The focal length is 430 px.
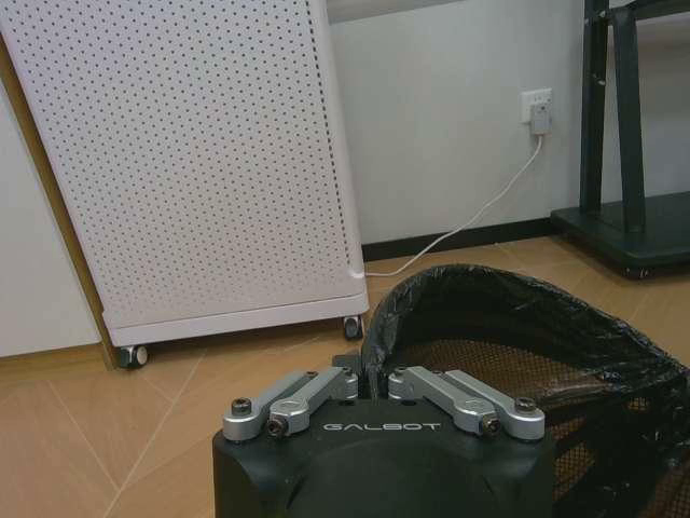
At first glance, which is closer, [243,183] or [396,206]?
[243,183]

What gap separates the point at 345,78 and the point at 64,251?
815 millimetres

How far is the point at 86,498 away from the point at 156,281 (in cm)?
39.8

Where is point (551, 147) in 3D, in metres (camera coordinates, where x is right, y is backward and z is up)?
(0.603, -1.248, 0.350)

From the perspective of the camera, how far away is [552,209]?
130.8 cm

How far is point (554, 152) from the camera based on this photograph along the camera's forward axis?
1.25 meters

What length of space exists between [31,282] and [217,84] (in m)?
0.55

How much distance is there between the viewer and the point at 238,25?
2.316ft

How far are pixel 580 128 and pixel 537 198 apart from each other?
226mm

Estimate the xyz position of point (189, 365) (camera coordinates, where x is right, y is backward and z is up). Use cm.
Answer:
(-33.6, -89.9, -21.2)

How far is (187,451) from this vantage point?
0.65m

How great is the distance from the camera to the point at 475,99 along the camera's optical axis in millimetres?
1204

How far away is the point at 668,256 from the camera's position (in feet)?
2.88

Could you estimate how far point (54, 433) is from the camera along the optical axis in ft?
2.43

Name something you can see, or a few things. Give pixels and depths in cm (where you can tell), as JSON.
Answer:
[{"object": "wall socket", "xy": [538, 108], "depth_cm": 118.0}, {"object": "bin", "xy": [518, 357]}, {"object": "white cable", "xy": [473, 220]}]

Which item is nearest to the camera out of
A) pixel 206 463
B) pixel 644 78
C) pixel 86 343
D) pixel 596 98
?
pixel 206 463

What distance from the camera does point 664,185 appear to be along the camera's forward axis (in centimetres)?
128.6

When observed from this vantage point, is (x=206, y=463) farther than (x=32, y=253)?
No
